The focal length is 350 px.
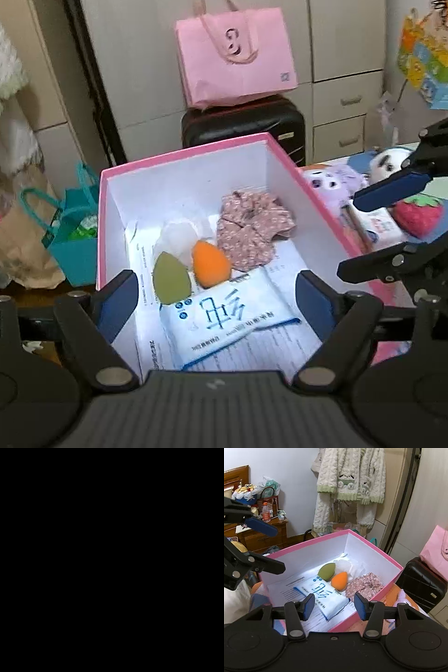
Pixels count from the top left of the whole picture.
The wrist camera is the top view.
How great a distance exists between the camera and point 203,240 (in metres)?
0.386

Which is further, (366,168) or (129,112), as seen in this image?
(129,112)

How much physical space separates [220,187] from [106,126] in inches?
32.74

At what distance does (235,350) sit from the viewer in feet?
1.037

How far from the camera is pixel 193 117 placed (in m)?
0.982

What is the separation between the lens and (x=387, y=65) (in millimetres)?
1141

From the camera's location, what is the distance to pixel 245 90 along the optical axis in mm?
902

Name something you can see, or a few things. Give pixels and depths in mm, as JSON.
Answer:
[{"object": "floral scrunchie", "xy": [251, 229], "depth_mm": 388}, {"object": "strawberry", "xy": [418, 216], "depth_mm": 373}, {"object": "green sponge", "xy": [172, 278], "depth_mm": 346}, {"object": "pink bag", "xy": [235, 57], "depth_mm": 870}, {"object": "wipes pack", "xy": [224, 316], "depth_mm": 323}, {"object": "pink box", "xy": [190, 153], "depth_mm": 390}]

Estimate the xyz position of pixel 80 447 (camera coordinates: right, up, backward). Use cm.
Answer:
(-2.0, -3.3, -4.0)

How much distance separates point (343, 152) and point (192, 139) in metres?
0.740

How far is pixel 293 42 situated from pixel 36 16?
830 millimetres

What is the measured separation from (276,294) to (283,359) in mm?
66

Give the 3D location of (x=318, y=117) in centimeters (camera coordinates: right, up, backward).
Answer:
(35.4, 39.2, -121.9)

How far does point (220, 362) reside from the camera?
1.007 feet

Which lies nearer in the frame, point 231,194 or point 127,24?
point 231,194

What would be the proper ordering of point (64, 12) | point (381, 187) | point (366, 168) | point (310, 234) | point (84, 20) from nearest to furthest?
point (381, 187) → point (310, 234) → point (366, 168) → point (84, 20) → point (64, 12)

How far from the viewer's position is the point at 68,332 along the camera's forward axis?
0.080 m

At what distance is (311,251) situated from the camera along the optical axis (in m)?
0.349
